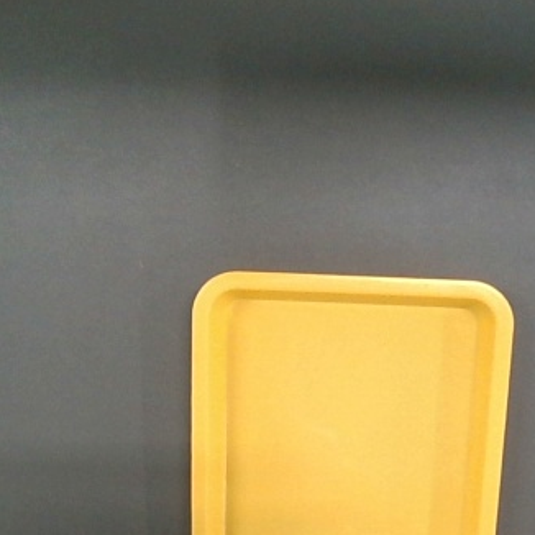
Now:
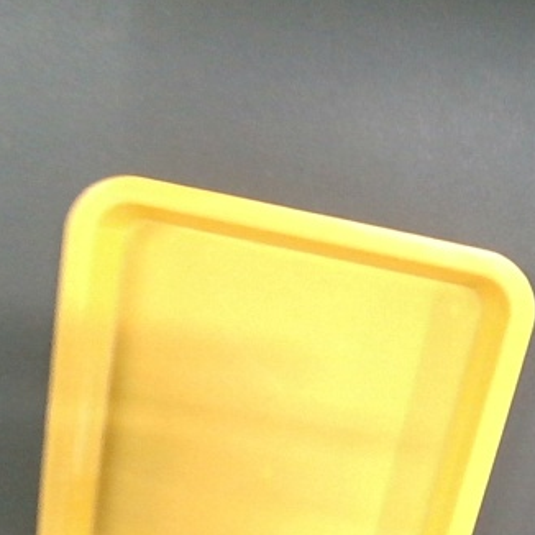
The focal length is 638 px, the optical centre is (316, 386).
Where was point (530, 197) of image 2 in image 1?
[496, 241]
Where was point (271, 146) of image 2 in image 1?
[316, 237]
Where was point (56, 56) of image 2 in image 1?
[168, 204]
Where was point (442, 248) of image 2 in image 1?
[442, 284]
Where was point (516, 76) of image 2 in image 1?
[471, 165]
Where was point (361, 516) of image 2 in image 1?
[419, 485]
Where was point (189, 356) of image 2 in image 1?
[280, 388]
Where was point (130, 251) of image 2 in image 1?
[231, 322]
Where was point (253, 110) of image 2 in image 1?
[301, 216]
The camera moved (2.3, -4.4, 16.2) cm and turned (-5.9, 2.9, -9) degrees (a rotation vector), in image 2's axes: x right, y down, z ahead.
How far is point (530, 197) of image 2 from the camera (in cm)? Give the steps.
In image 1: (496, 241)
Lens distortion: small
Corrected for the turn = (496, 241) rotated by (5.9, -2.9, 9) degrees = (492, 201)
Shift in x = 492 − 530 = -38 px
Pixels from centre = 492 − 316 = 176 px
Depth = (focal length × move right − pixels from centre × move ahead) ÷ shift = (638 × 2.3 − 176 × 16.2) ÷ (-38) = (1467.4 − 2851.2) ÷ (-38) = -1383.8 ÷ (-38) = 36.4 cm
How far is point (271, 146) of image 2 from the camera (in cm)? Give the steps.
In image 1: (316, 237)
Lens distortion: small
Corrected for the turn = (316, 237) rotated by (5.9, -2.9, 9) degrees = (313, 165)
Shift in x = 313 − 271 = 42 px
Pixels from centre = 313 − 316 = -3 px
Depth = (focal length × move right − pixels from centre × move ahead) ÷ shift = (638 × 2.3 − (-3) × 16.2) ÷ 42 = (1467.4 − (-48.6)) ÷ 42 = 1516 ÷ 42 = 36.1 cm
